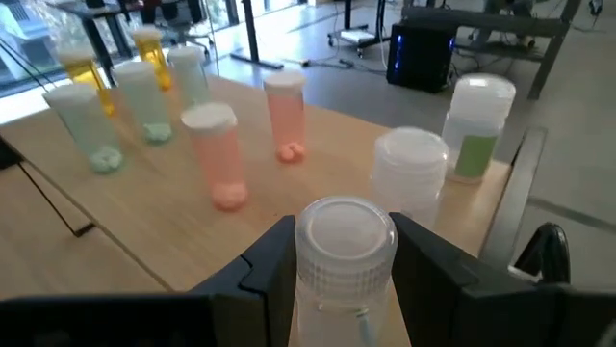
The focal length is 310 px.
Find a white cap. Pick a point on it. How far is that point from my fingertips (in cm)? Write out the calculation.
Where the fingertips would meet: pixel (344, 227), depth ≈ 10.9 cm
White cap: pixel (208, 119), depth ≈ 15.8 cm
Forward = object depth − fingertip depth = 15.8 − 10.9 = 4.9 cm
Right of the fingertips ≈ -6.4 cm
Down from the fingertips ≈ -4.6 cm
Total distance = √(forward² + right² + down²) = √(4.9² + (-6.4)² + (-4.6)²) = 9.3 cm
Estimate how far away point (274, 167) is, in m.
0.23
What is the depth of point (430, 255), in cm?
7.4
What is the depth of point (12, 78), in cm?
249.7
